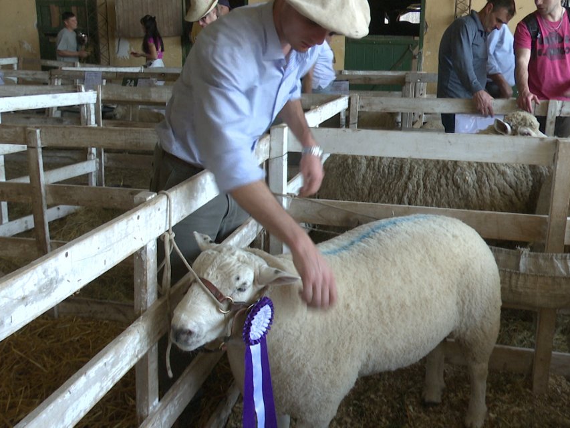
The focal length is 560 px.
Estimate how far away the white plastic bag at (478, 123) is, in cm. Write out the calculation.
Endpoints: (454, 117), (502, 118)
Physical size ≈ 37.0 cm
Size in pixels = √((502 − 454)² + (118 − 117)²) = 48 px
Depth = focal length × physical size ÷ size in pixels = 560 × 37.0 ÷ 48 = 431.7 cm
